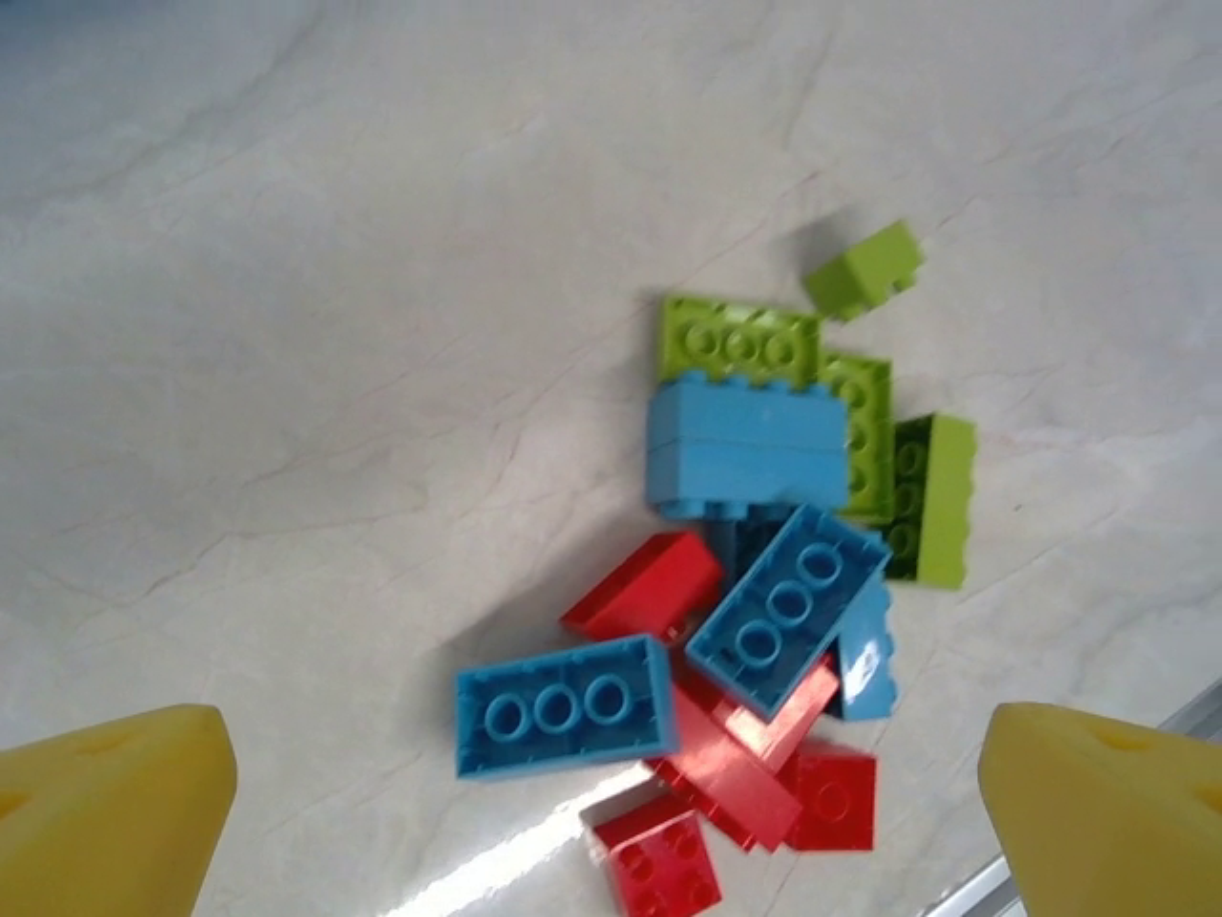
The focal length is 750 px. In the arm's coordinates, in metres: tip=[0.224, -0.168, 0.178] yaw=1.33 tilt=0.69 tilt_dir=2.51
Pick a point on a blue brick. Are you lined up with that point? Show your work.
Blue brick: at (587, 705)
Going straight down, the gripper lands at: (456, 650)
Offset right in the picture ~ 0.032 m
Offset up in the picture ~ -0.013 m
Picture right, in the arm's axes = (cos(yaw), sin(yaw)) = (cos(1.33), sin(1.33)) = (0.238, 0.971)
Picture up, in the arm's axes = (-sin(yaw), cos(yaw)) = (-0.971, 0.238)
Move = offset right * picture right + offset up * picture up = 0.032 * (0.238, 0.971) + (-0.013) * (-0.971, 0.238) = (0.020, 0.028) m
Target = tip + move = (0.224, -0.168) + (0.020, 0.028) = (0.244, -0.140) m
Length of the move = sqrt(0.020**2 + 0.028**2) = 0.034 m
Lined up (within 0.02 m)? 0.034 >= 0.02, so no
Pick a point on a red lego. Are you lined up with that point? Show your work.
Red lego: at (659, 868)
Going straight down, the gripper lands at: (456, 650)
Offset right in the picture ~ 0.063 m
Offset up in the picture ~ -0.067 m
Picture right, in the arm's axes = (cos(yaw), sin(yaw)) = (cos(1.33), sin(1.33)) = (0.238, 0.971)
Picture up, in the arm's axes = (-sin(yaw), cos(yaw)) = (-0.971, 0.238)
Move = offset right * picture right + offset up * picture up = 0.063 * (0.238, 0.971) + (-0.067) * (-0.971, 0.238) = (0.080, 0.045) m
Target = tip + move = (0.224, -0.168) + (0.080, 0.045) = (0.304, -0.123) m
Length of the move = sqrt(0.080**2 + 0.045**2) = 0.092 m
Lined up (within 0.02 m)? 0.092 >= 0.02, so no
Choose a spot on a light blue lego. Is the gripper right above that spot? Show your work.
Light blue lego: at (694, 409)
Going straight down, the gripper lands at: (456, 650)
Offset right in the picture ~ 0.070 m
Offset up in the picture ~ 0.078 m
Picture right, in the arm's axes = (cos(yaw), sin(yaw)) = (cos(1.33), sin(1.33)) = (0.238, 0.971)
Picture up, in the arm's axes = (-sin(yaw), cos(yaw)) = (-0.971, 0.238)
Move = offset right * picture right + offset up * picture up = 0.070 * (0.238, 0.971) + 0.078 * (-0.971, 0.238) = (-0.059, 0.087) m
Target = tip + move = (0.224, -0.168) + (-0.059, 0.087) = (0.165, -0.081) m
Length of the move = sqrt((-0.059)**2 + 0.087**2) = 0.105 m
Lined up (within 0.02 m)? 0.105 >= 0.02, so no
